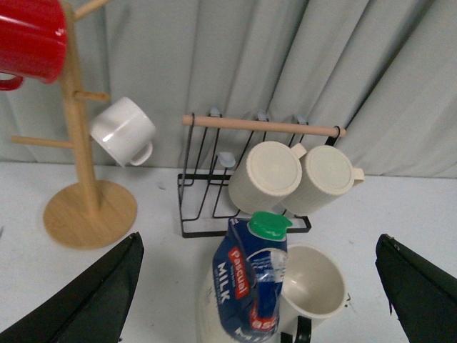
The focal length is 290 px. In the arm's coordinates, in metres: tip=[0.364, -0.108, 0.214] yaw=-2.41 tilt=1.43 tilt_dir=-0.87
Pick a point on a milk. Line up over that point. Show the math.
Milk: pixel (245, 286)
Spot straight below the gripper: below the picture
Gap right in the picture ≈ 0.042 m
Gap up in the picture ≈ 0.068 m
Picture right, in the arm's axes = (cos(yaw), sin(yaw)) = (cos(-2.41), sin(-2.41)) = (-0.744, -0.668)
Picture up, in the arm's axes = (-sin(yaw), cos(yaw)) = (0.668, -0.744)
Move = gap right × picture right + gap up × picture up = 0.042 × (-0.744, -0.668) + 0.068 × (0.668, -0.744) = (0.014, -0.079) m
Goal = tip + move = (0.364, -0.108) + (0.014, -0.079) = (0.378, -0.187) m
Distance to move = √(0.014² + (-0.079)²) = 0.080 m
Lined up before the move (within 0.02 m)? 0.080 ≥ 0.02, so no
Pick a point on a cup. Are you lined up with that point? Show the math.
Cup: pixel (315, 281)
Spot straight below the gripper: below the picture
Gap right in the picture ≈ 0.170 m
Gap up in the picture ≈ 0.144 m
Picture right, in the arm's axes = (cos(yaw), sin(yaw)) = (cos(-2.41), sin(-2.41)) = (-0.744, -0.668)
Picture up, in the arm's axes = (-sin(yaw), cos(yaw)) = (0.668, -0.744)
Move = gap right × picture right + gap up × picture up = 0.170 × (-0.744, -0.668) + 0.144 × (0.668, -0.744) = (-0.030, -0.221) m
Goal = tip + move = (0.364, -0.108) + (-0.030, -0.221) = (0.334, -0.329) m
Distance to move = √((-0.030)² + (-0.221)²) = 0.223 m
Lined up (within 0.02 m)? 0.223 ≥ 0.02, so no
